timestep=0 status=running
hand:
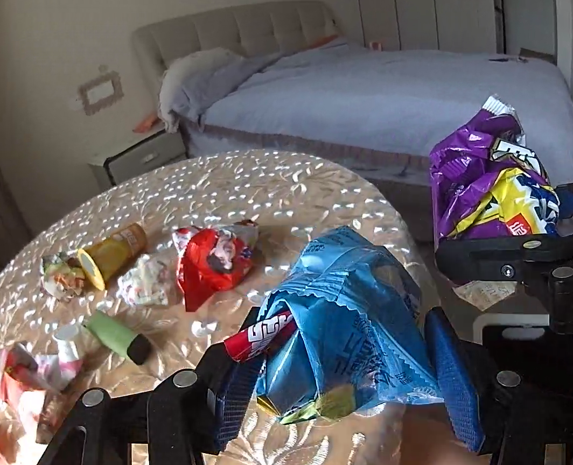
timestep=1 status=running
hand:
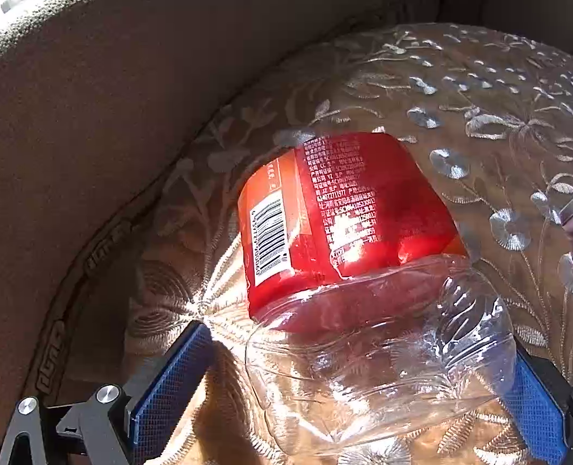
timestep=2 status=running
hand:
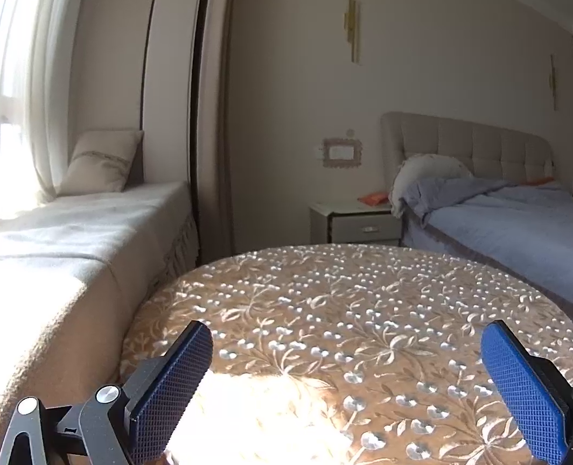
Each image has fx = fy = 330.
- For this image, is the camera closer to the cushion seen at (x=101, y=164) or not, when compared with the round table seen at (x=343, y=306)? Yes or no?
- No
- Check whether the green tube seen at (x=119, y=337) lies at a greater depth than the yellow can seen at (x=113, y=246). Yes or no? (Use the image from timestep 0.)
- No
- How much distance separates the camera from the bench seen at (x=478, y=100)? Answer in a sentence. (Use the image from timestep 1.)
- The bench seen at (x=478, y=100) sits about 20.3 centimeters away.
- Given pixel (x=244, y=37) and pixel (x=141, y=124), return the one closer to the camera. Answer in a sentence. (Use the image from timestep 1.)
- Pixel (x=141, y=124) sits closer.
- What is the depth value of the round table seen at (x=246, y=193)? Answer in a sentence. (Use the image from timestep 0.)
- The camera is 46.6 centimeters from the round table seen at (x=246, y=193).
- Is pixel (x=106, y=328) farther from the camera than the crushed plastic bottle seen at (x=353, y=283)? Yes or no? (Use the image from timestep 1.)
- Yes
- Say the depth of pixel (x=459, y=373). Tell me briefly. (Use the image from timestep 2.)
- About 33.4 centimeters.
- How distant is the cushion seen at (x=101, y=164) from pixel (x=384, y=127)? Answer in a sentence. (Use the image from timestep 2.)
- My estimate is 171.7 centimeters.
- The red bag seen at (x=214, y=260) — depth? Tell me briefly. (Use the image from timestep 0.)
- Depth: 28.6 centimeters.
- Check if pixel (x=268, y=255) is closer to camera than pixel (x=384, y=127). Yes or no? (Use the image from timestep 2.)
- Yes
